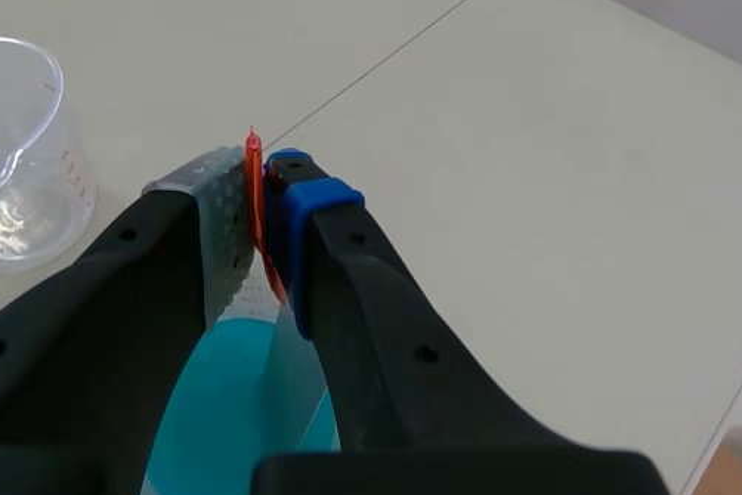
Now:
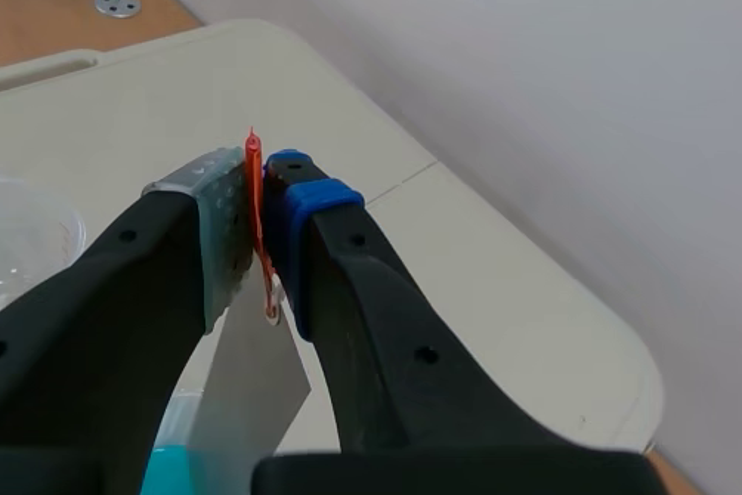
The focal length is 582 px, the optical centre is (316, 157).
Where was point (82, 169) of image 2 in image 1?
[93, 44]
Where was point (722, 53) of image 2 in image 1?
out of view
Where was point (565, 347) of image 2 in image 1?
[728, 145]
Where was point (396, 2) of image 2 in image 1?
out of view
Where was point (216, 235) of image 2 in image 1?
on the gripper
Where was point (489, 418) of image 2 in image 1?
on the gripper
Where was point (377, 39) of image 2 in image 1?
out of view
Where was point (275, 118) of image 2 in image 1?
out of view
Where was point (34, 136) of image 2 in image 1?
[37, 21]
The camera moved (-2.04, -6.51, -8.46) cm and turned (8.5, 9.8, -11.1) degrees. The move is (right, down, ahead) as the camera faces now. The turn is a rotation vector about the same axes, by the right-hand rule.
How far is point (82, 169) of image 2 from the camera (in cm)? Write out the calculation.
In image 1: (93, 44)
Lens distortion: small
Without the rotation = (93, 44) rotated by (-8.5, -9.8, 11.1) degrees = (-3, 73)
Shift in y = 73 - 169 = -96 px
Pixels from centre = 73 - 157 = -84 px
Depth = (focal length * move down - pixels from centre * move ahead) / shift = (582 * (-6.51) - (-84) * (-8.46)) / (-96) = (-3788.82 - 710.64) / (-96) = -4499.46 / (-96) = 46.9 cm
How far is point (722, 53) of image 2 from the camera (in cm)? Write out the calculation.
In image 1: out of view, so can't triangulate
Depth: about 48.8 cm
